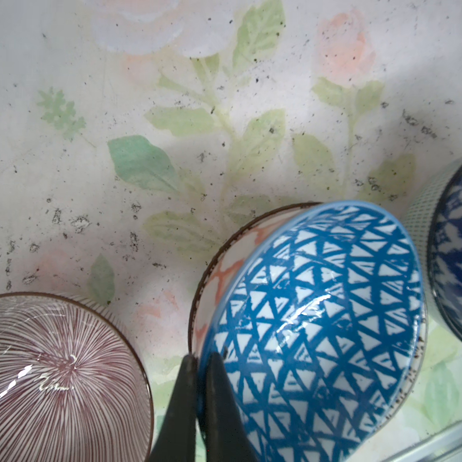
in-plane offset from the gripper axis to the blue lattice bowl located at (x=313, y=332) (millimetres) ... 68 to the right, then 36 down
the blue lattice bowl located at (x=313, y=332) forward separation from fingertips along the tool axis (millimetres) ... 49
